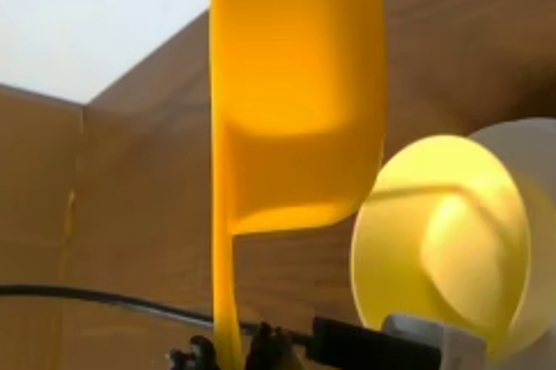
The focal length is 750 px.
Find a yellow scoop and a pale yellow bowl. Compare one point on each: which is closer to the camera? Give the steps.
Yellow scoop: pixel (297, 17), depth ~ 10.9 cm
Pale yellow bowl: pixel (460, 249), depth ~ 40.3 cm
Depths: 10.9 < 40.3
Answer: yellow scoop
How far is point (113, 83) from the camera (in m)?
1.06
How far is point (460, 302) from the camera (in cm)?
39.8
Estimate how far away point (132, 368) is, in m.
0.82
